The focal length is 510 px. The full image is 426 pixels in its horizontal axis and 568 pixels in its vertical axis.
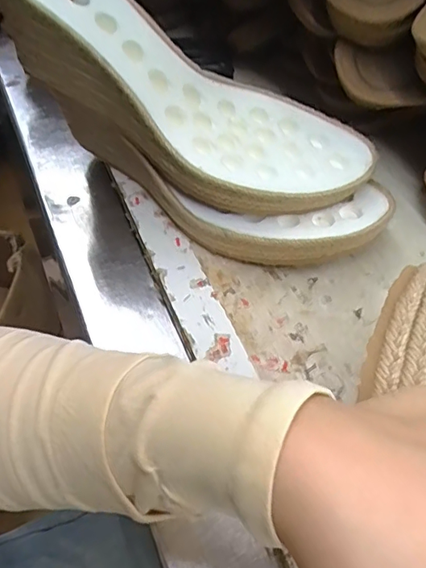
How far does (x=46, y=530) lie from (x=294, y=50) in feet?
1.52

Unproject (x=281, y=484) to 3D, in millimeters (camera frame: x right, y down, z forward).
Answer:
(16, 47, 123)

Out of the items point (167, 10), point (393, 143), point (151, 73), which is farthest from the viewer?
point (167, 10)

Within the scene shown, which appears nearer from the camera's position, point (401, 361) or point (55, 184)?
point (401, 361)

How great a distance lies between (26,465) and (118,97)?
0.20 meters

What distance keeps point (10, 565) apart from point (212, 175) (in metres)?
0.35

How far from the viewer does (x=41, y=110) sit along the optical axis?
461 millimetres

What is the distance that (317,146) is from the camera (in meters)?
0.31

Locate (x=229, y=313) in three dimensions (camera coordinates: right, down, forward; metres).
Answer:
(0.009, 0.017, 0.303)

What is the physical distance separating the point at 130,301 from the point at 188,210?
0.07m

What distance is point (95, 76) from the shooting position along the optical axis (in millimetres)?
283

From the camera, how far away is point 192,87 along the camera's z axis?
30.8 centimetres

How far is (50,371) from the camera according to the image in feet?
0.58

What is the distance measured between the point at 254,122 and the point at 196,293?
0.11 metres

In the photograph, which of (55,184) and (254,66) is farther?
(254,66)

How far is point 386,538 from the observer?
11.7 cm

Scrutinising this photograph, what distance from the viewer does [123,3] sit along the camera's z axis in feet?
0.92

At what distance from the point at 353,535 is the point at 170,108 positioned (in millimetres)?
250

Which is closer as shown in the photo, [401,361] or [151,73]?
[401,361]

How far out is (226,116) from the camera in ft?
1.03

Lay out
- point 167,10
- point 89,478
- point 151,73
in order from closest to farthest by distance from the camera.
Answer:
point 89,478 → point 151,73 → point 167,10

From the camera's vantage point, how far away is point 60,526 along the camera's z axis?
0.47m

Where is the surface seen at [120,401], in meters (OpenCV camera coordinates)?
(-0.028, 0.035, 0.154)
